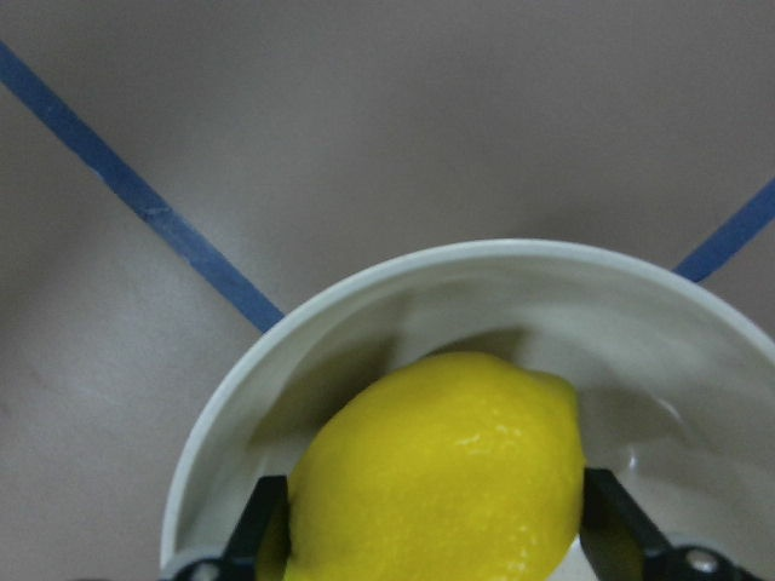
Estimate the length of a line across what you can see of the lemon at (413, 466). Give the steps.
True span: about 7.4 cm
Edge pixels: (297, 466), (583, 466)
Span in the image = 583 - 297 = 286 px
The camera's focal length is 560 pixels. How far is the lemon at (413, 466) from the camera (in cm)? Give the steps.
Distance from the camera = focal length * true span / span in the image = 560 * 7.4 / 286 = 14.5 cm
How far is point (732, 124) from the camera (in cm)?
17.5
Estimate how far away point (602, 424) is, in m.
0.185
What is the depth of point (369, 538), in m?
0.130
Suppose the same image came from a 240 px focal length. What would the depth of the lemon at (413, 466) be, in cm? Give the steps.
Distance from the camera = focal length * true span / span in the image = 240 * 7.4 / 286 = 6.2 cm
